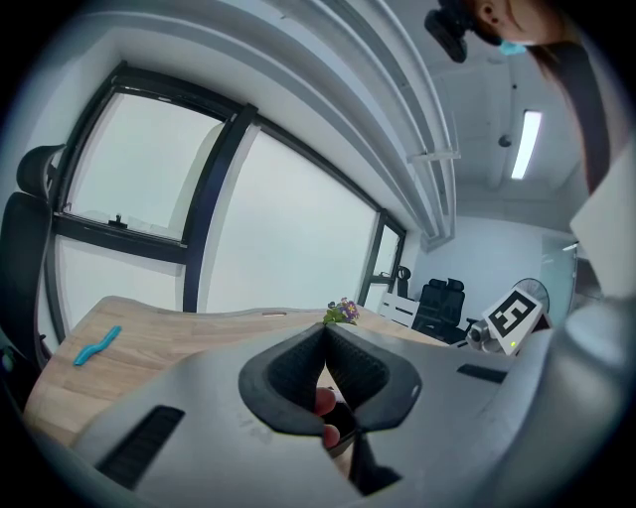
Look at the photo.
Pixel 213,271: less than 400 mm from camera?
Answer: no
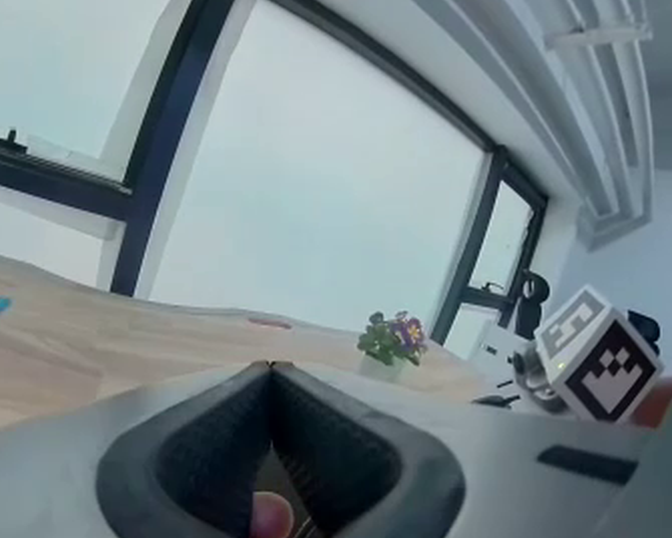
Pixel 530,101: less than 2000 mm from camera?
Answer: yes
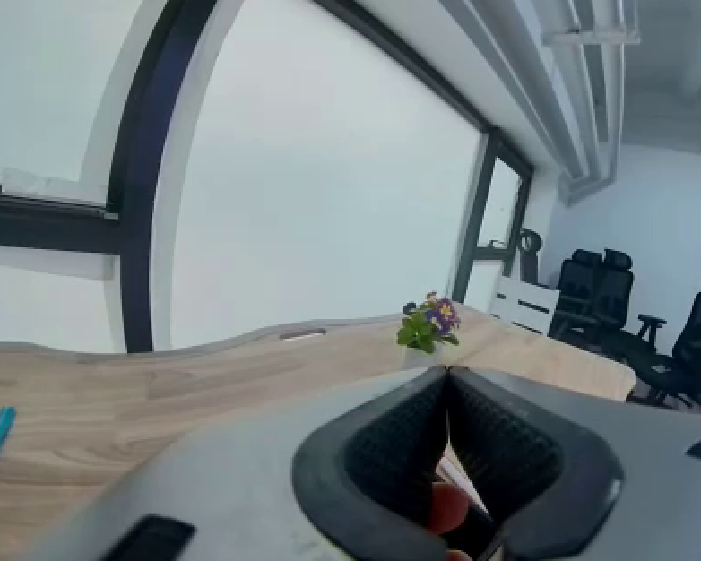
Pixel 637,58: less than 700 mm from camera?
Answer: no
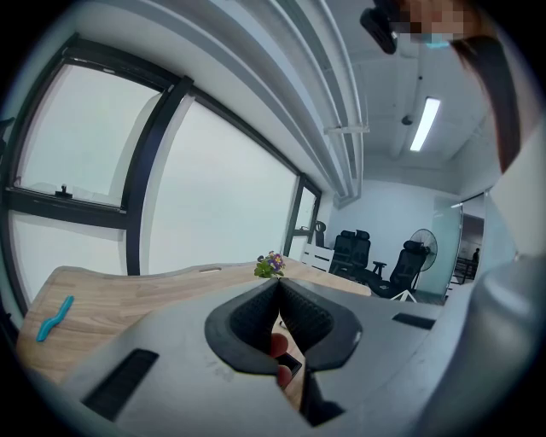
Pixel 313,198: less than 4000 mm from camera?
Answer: yes
